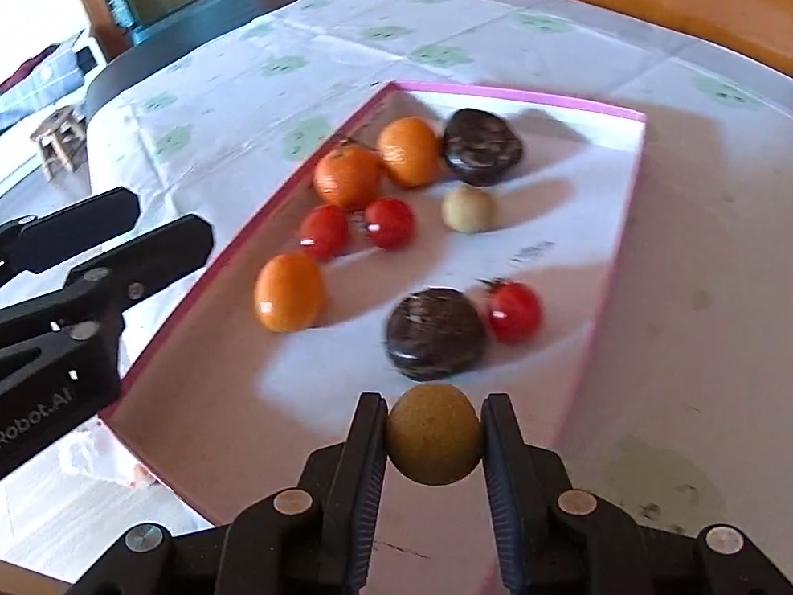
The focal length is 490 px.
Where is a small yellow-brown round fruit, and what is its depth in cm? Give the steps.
Pixel: (434, 437)
Endpoints: (435, 383), (435, 486)
Size in the image = 486 − 383 = 103 px
Real size ≈ 2.5 cm
Distance = focal length × real size ÷ size in the image = 490 × 2.5 ÷ 103 = 11.9 cm
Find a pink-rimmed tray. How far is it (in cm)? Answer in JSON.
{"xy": [580, 217], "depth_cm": 26.7}
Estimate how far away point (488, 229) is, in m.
0.272
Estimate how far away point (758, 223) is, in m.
0.253
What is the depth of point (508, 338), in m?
0.213
